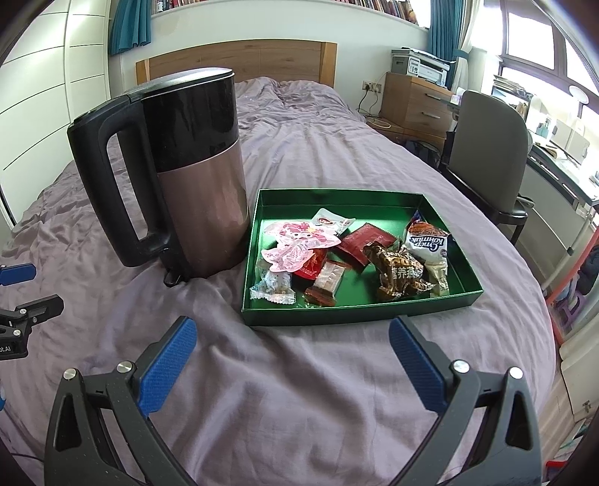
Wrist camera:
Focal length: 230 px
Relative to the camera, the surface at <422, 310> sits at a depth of 8.9 inches.
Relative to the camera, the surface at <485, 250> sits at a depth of 11.6 inches.
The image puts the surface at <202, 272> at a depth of 10.8 inches.
